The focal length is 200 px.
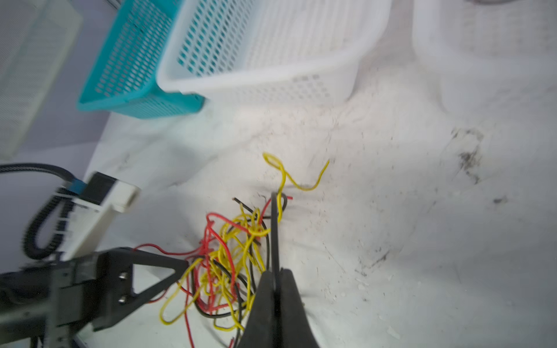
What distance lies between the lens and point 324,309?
0.19m

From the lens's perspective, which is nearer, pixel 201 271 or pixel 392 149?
pixel 392 149

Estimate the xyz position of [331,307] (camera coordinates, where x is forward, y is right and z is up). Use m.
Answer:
(0.185, 0.053, -0.124)

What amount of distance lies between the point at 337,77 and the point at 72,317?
0.984 ft

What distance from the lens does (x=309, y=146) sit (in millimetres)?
245

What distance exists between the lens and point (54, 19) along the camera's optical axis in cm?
37.8

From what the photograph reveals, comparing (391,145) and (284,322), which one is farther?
(391,145)

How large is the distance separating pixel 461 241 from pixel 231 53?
368 mm

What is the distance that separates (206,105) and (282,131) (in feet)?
0.57

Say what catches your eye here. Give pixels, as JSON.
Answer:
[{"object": "black cable", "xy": [268, 250]}]

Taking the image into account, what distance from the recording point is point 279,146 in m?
0.27

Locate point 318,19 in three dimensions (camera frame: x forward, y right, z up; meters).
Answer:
(0.292, 0.065, 0.208)

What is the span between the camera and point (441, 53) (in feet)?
0.35

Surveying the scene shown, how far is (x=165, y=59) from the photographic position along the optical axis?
25.7cm

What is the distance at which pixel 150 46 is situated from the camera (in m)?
0.47

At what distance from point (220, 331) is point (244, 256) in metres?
0.09

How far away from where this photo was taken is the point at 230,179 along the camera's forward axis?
11.26 inches

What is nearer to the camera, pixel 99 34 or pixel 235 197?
pixel 235 197
